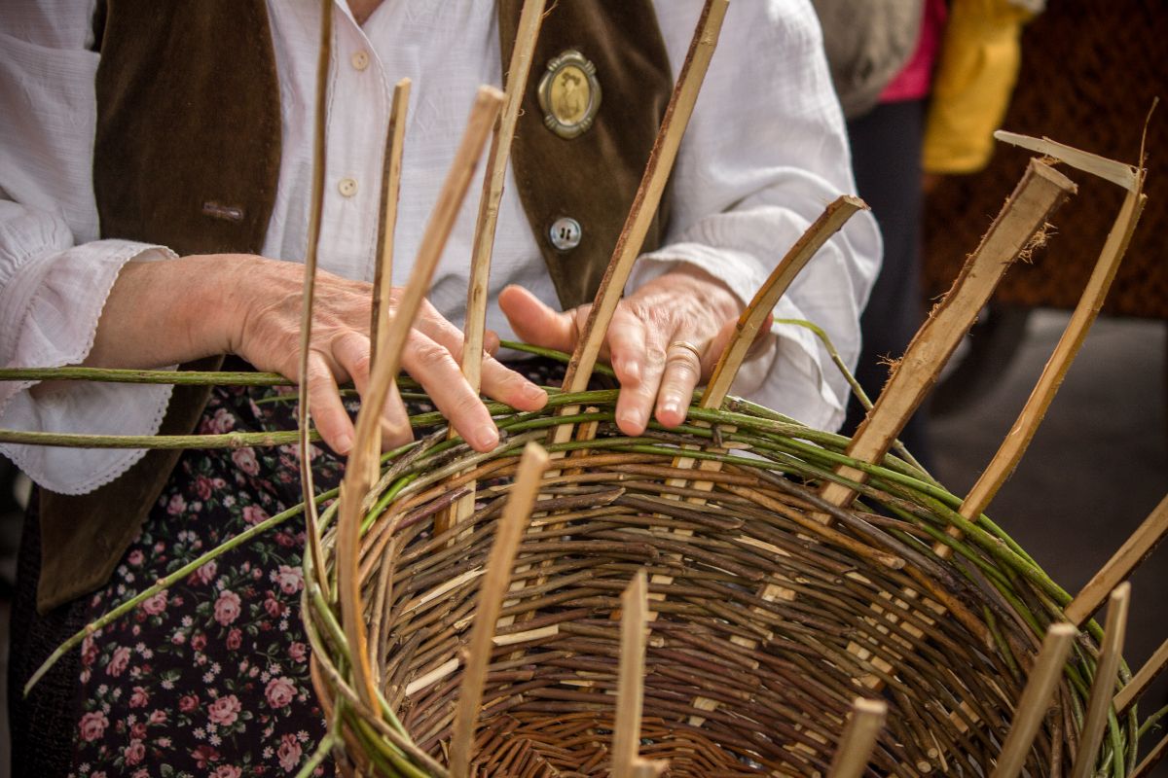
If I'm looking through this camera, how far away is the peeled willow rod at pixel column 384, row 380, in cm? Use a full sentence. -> Measured from the camera, the peeled willow rod at pixel column 384, row 380 is 61.0 centimetres away.
